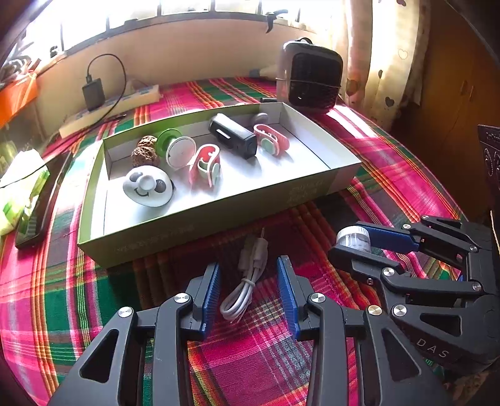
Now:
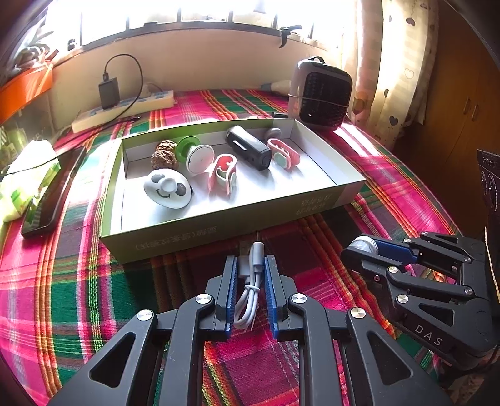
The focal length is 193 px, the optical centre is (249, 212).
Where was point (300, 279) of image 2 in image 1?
hidden
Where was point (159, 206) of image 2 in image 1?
[139, 205]
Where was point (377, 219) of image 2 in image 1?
[376, 204]
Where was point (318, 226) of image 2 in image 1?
[311, 215]
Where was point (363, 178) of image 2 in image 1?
[359, 161]
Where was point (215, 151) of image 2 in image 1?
[197, 142]
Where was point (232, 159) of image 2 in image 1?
[214, 149]
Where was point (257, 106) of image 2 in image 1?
[245, 93]
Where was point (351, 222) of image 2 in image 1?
[347, 209]
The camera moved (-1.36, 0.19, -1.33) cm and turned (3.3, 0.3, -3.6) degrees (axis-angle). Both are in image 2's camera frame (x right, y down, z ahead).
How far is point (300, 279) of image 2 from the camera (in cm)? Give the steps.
Match in image 1: hidden, so can't triangulate
Estimated depth ≈ 13.7 cm
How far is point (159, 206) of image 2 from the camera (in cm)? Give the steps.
Match in image 1: (139, 205)
Lens distortion: too large to triangulate
Estimated depth ≈ 16.5 cm
